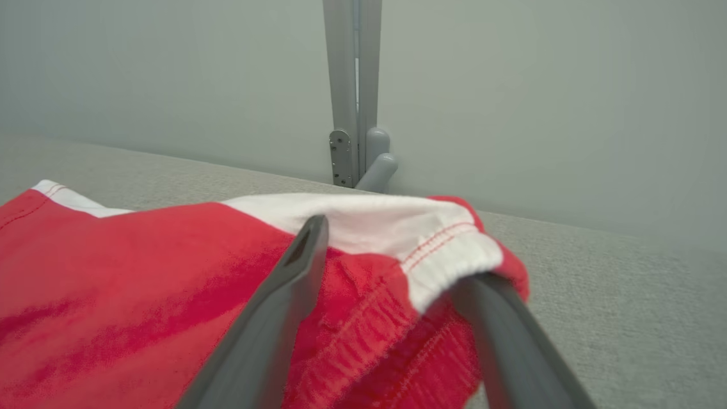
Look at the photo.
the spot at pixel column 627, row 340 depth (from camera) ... 13 cm
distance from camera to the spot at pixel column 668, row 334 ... 13 cm
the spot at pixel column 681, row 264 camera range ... 16 cm
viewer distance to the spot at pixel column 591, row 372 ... 12 cm
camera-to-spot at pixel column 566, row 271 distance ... 16 cm
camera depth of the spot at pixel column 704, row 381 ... 12 cm
